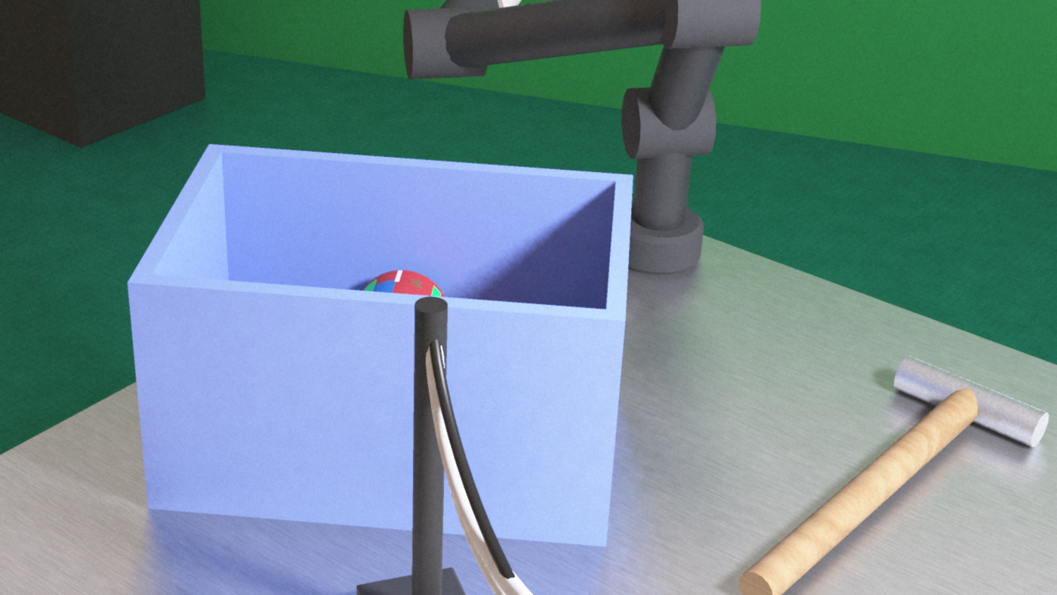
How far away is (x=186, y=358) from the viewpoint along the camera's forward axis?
1014 millimetres

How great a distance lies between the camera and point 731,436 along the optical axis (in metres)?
1.176

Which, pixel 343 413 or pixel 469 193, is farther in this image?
pixel 469 193

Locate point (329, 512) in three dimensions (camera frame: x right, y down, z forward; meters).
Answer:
(-0.129, 0.139, 1.065)

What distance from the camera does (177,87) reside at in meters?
3.772

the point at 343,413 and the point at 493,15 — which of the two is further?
the point at 493,15

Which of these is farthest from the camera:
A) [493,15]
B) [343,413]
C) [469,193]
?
[493,15]

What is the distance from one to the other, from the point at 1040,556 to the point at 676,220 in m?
0.433

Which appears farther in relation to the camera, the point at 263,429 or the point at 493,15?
the point at 493,15

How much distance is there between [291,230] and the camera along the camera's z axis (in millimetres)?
1179

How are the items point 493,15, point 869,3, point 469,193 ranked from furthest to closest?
point 869,3
point 493,15
point 469,193

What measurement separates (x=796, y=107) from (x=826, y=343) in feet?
8.473

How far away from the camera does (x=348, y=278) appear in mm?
1195

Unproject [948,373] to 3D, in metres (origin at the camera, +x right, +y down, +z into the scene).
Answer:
(0.310, 0.056, 1.212)

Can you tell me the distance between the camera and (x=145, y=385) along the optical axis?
3.368 feet

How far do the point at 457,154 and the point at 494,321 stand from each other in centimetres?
269.8

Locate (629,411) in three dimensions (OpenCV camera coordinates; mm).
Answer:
(73, 83, 1197)

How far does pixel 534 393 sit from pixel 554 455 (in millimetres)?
48

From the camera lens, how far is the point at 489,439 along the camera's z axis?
102.7cm

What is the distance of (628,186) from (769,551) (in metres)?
0.269

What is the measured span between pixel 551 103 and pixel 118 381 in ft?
4.833

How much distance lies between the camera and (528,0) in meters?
3.843

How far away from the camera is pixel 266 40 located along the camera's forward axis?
13.356 feet
